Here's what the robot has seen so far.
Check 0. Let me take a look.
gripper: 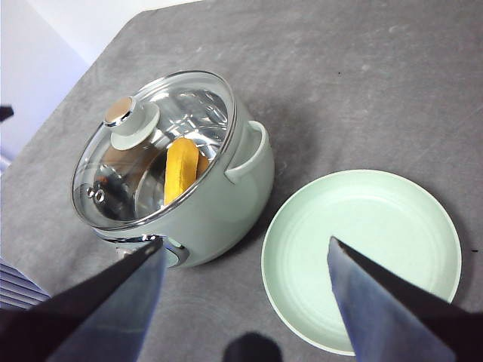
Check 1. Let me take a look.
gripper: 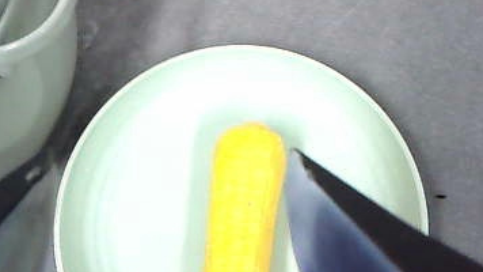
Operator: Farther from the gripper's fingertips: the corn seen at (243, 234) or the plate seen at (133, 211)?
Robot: the plate
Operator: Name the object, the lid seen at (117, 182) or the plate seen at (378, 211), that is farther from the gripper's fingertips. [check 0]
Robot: the lid
